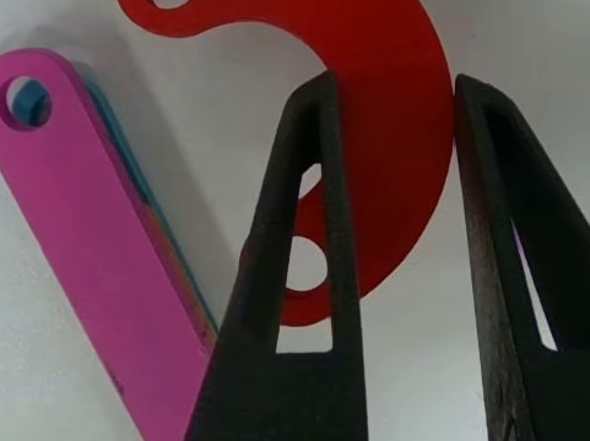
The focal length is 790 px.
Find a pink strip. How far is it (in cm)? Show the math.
Position in the image: (92, 240)
Edge pixels: (58, 278), (164, 223)
Size in pixels = sqrt((164 - 58)^2 + (278 - 223)^2) = 119 px
Actual size ≈ 2.1 cm
Depth = focal length * actual size / size in pixels = 790 * 2.1 / 119 = 13.9 cm
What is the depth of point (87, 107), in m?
0.138
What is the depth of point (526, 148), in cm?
10.8
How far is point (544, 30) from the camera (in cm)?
14.2
